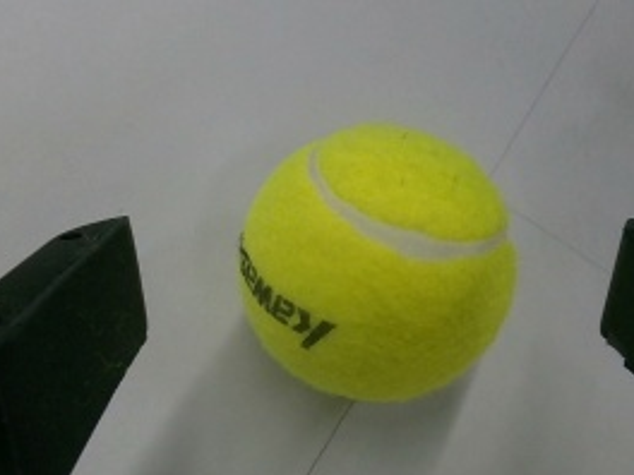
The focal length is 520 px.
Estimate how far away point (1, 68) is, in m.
0.17
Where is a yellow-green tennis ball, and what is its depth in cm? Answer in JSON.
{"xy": [378, 250], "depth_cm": 9.8}
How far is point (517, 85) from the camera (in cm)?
22.1
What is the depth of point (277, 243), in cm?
10.6
